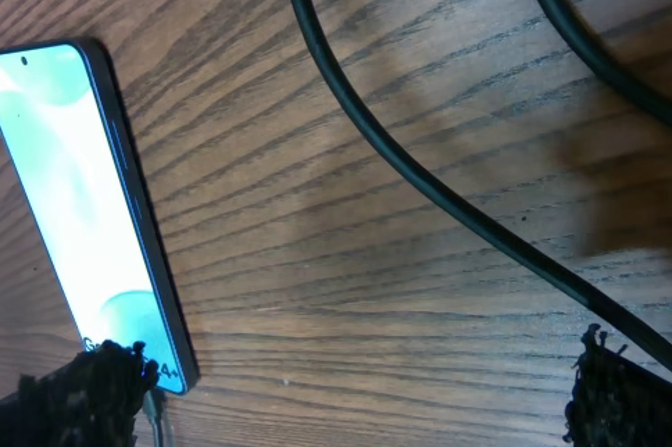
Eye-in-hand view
Input: Left or right of the claw is the phone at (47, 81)?
Output: left
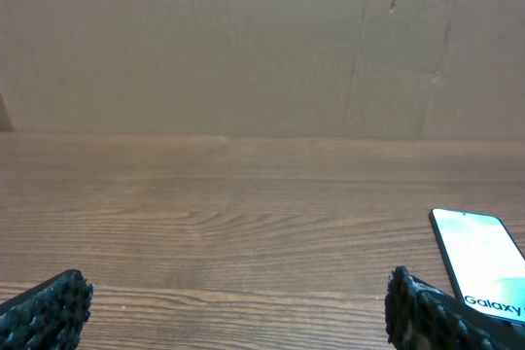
Input: Left or right of the claw is the phone?
Output: right
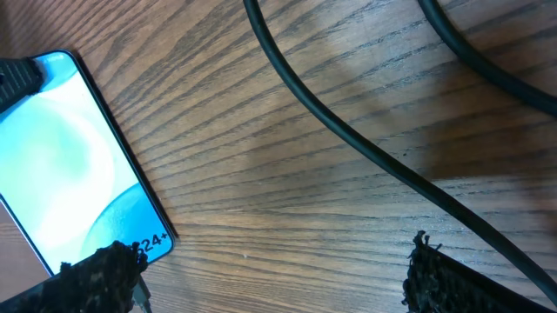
Input: Left or right of the claw is the phone?
Output: left
